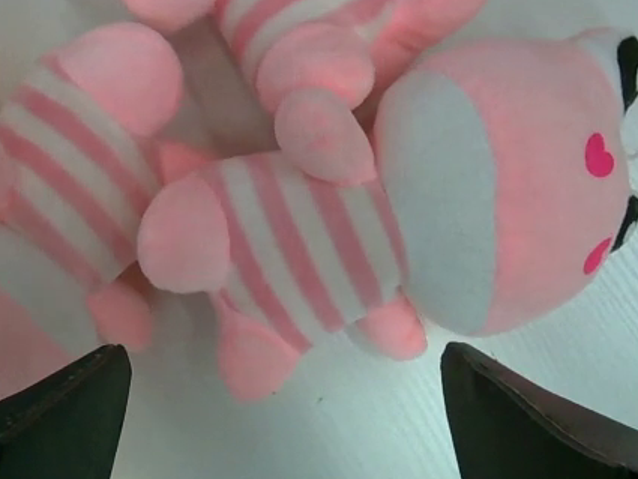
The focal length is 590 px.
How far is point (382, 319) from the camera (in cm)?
25.2
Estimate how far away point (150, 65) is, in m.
0.218
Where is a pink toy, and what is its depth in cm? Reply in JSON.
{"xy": [500, 201], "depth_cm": 19.4}
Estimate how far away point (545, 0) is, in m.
0.271
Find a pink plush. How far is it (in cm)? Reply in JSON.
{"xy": [66, 170], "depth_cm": 21.7}
